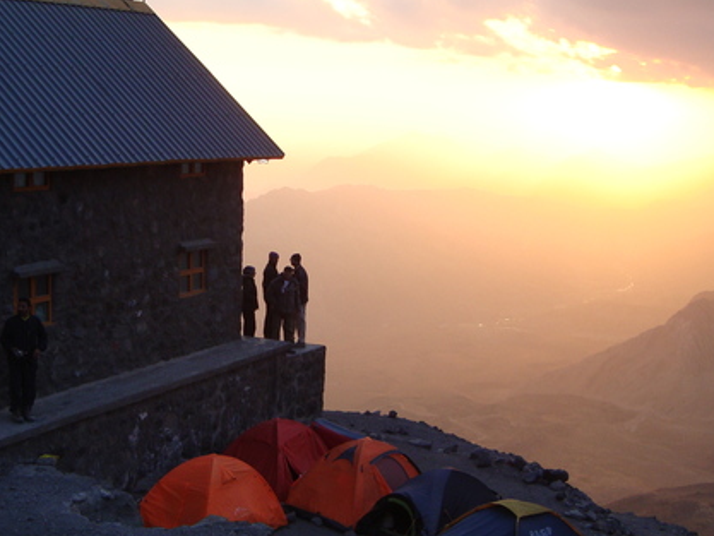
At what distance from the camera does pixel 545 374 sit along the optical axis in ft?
209

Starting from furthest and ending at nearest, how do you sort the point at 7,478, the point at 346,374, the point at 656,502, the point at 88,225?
the point at 346,374 > the point at 656,502 > the point at 88,225 > the point at 7,478

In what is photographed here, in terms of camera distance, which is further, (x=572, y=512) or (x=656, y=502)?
(x=656, y=502)

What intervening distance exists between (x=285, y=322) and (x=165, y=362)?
4.23m

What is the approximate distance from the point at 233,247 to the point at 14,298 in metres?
6.11

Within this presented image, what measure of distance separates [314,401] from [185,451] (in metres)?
4.98

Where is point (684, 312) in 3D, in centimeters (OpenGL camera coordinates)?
(1940, -270, -6368)

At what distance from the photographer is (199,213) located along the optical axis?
19.7m

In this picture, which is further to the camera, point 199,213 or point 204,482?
point 199,213

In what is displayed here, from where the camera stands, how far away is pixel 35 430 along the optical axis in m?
14.6

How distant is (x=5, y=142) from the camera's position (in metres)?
15.0

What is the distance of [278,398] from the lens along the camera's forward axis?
71.1 ft

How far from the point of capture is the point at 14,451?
14.4 meters

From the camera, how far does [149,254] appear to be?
18388 millimetres

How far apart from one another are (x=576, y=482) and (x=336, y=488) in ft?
82.6

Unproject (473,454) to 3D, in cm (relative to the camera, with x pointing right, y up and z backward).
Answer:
(240, -387, -2169)

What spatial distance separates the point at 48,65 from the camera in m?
17.7

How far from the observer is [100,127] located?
17.1m

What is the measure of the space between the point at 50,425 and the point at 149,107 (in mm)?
6648

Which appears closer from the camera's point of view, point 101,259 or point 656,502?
point 101,259

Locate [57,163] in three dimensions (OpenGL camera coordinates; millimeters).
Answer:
(-4522, 1579, -15492)

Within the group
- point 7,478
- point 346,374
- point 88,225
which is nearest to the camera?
point 7,478

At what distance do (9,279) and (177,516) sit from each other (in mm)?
4320
